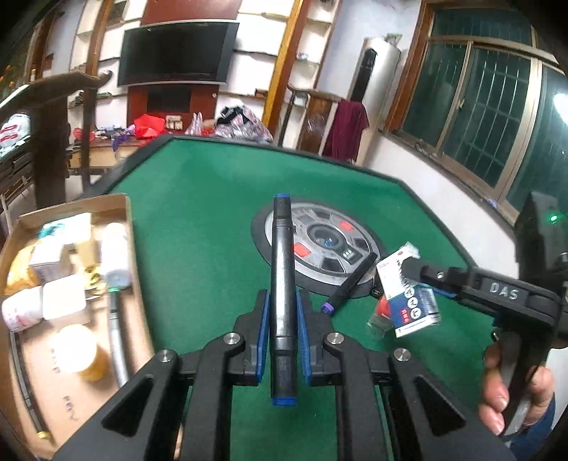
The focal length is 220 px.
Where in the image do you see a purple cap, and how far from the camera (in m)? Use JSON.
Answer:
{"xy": [350, 284], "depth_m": 0.266}

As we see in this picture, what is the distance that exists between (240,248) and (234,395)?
0.616 ft

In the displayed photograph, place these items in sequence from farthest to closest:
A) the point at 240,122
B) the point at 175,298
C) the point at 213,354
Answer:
the point at 240,122 > the point at 175,298 > the point at 213,354

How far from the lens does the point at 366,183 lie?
63.2 centimetres

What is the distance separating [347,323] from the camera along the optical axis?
0.761 feet

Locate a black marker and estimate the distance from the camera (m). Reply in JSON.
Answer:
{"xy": [282, 270], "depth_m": 0.124}

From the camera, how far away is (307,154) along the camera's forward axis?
26.91 inches

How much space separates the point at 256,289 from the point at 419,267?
0.562 ft

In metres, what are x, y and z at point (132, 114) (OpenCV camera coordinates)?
(-1.663, -1.379, 1.703)

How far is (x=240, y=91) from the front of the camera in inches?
71.40

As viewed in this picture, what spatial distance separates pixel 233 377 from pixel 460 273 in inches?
5.91

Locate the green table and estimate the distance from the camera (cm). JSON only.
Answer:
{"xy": [199, 199], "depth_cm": 35.7}

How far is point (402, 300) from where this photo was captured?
15.7 cm

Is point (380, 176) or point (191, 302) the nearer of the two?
point (191, 302)

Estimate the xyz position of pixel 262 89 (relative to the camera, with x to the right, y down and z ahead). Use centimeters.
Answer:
(-20.3, -150.6, 181.8)

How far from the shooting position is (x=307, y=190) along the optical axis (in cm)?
47.6

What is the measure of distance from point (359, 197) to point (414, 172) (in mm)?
1379

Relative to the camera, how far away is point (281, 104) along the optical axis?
1.889m

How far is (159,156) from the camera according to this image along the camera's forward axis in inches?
18.32

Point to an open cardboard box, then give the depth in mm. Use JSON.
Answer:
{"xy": [117, 204], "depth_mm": 243}

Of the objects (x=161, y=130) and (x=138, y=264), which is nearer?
(x=138, y=264)
